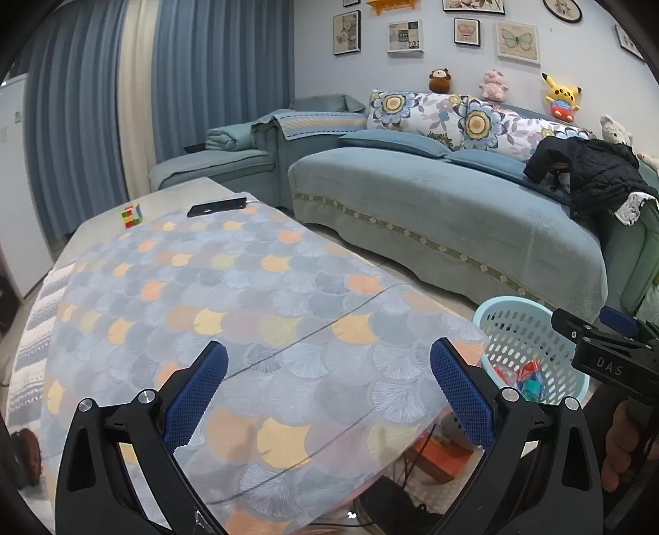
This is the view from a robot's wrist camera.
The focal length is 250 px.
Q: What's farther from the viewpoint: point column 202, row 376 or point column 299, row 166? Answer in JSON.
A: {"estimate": "point column 299, row 166"}
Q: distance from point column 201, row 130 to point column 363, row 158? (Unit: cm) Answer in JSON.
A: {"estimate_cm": 170.2}
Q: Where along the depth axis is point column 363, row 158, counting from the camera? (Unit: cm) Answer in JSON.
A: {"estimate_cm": 105.2}
